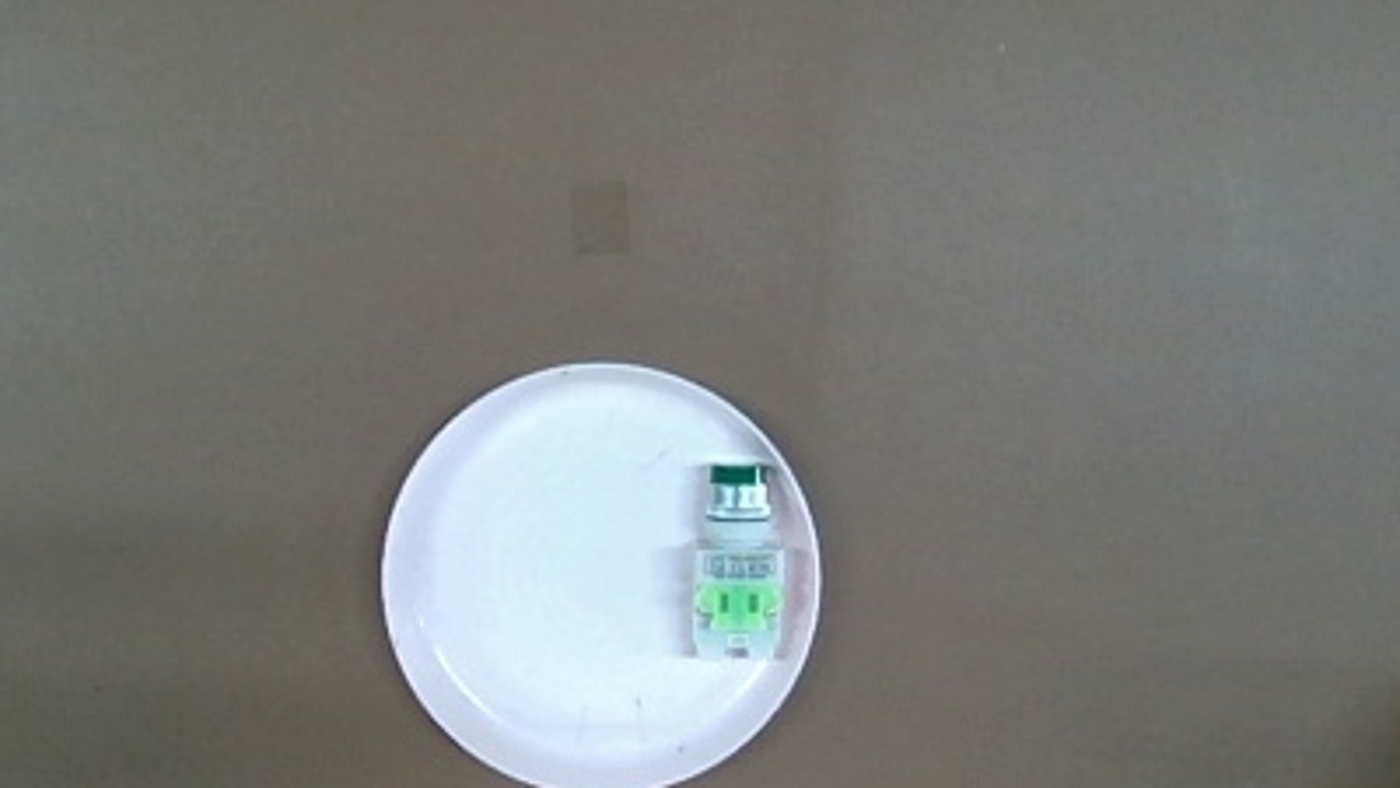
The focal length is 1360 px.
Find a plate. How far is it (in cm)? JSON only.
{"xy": [544, 523], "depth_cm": 58.3}
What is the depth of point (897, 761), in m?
0.596
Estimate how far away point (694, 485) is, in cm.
58.1
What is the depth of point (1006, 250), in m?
0.573
